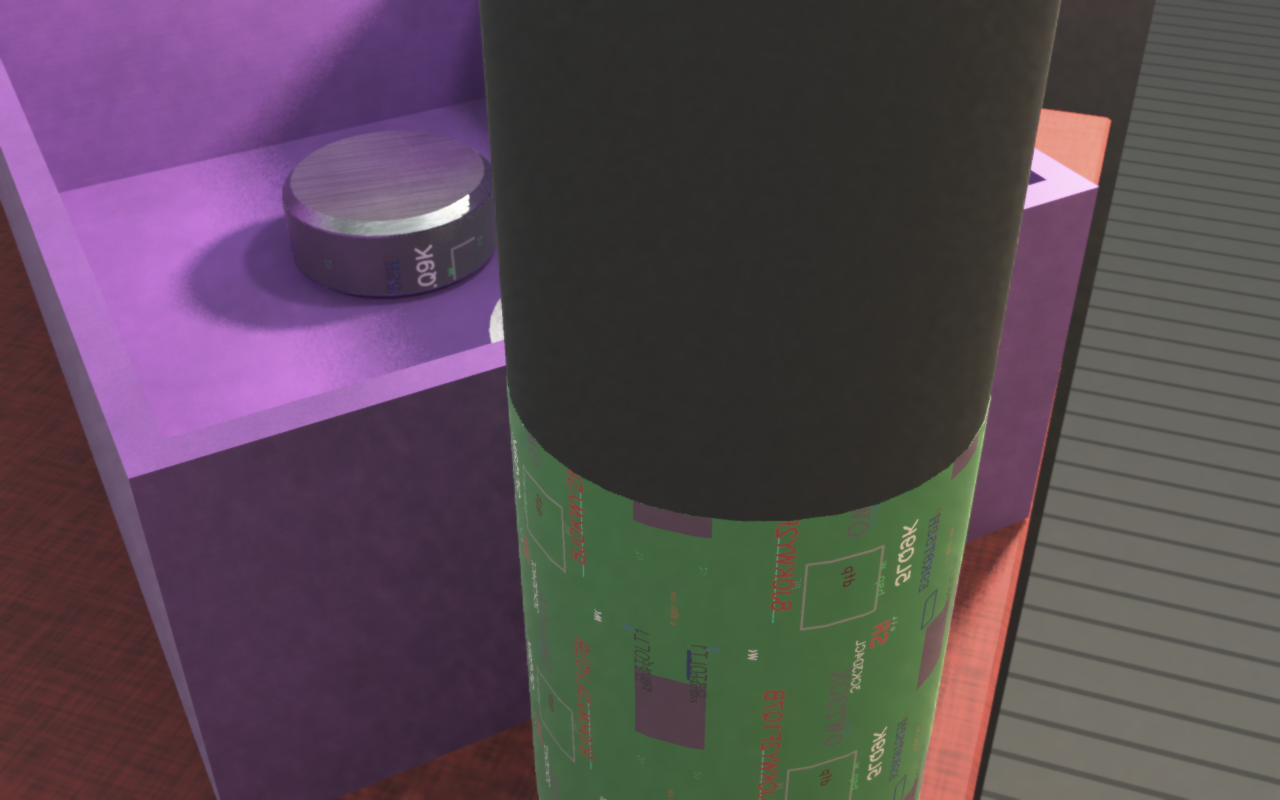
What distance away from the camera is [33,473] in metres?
0.480

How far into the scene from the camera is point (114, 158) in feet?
2.083

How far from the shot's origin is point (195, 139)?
64.8cm

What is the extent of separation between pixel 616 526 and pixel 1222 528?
1603 mm

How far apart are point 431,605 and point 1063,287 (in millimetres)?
198

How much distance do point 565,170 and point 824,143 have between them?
38 millimetres

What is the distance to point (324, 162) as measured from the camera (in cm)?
57.8

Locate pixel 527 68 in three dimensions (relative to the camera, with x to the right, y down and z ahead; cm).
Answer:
(-1.6, -4.6, 19.9)

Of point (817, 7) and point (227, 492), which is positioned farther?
point (227, 492)

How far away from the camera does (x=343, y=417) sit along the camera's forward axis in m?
0.308

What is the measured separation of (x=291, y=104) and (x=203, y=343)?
0.171 m

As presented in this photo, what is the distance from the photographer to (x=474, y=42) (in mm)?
689

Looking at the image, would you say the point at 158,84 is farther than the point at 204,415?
Yes

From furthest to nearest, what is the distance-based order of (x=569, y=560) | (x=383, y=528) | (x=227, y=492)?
(x=383, y=528), (x=227, y=492), (x=569, y=560)

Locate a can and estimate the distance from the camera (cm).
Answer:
(390, 214), 54.3 cm

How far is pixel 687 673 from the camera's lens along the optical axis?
9.82 inches

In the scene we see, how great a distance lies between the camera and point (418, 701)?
1.206ft

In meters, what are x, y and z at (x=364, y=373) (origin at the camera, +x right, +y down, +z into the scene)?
(-0.101, -0.010, 0.520)
